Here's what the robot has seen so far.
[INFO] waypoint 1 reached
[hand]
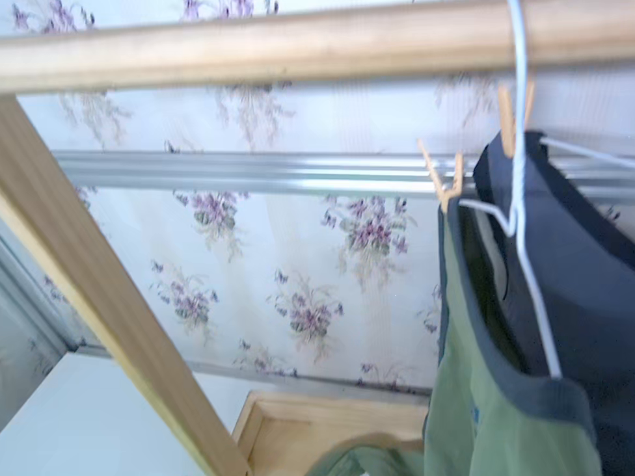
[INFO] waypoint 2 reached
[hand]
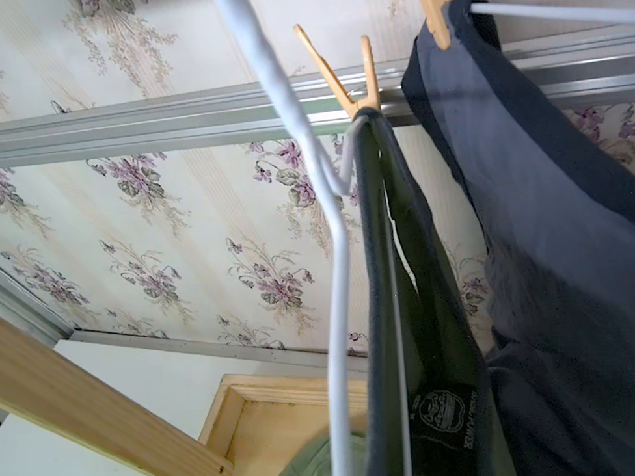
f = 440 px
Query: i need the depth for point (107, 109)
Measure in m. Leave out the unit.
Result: 0.453
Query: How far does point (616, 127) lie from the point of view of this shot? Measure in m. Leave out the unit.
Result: 0.295
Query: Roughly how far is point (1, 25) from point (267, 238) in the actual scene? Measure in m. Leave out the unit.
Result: 0.296
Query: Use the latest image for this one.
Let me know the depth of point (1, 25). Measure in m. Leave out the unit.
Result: 0.434
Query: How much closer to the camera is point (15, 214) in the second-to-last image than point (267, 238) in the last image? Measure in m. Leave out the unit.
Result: 0.219
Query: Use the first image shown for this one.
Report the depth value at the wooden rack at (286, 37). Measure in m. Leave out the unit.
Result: 0.202
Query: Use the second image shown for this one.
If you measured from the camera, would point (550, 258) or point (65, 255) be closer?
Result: point (550, 258)
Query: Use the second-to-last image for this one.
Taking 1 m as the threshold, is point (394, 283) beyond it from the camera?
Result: No
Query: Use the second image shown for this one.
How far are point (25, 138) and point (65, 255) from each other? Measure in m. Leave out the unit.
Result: 0.264
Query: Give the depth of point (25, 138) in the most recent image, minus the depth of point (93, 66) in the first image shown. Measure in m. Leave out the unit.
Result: 0.250
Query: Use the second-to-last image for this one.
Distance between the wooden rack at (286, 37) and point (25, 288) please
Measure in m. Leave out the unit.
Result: 0.831
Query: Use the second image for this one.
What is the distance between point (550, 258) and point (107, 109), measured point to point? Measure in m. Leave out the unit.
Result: 0.417
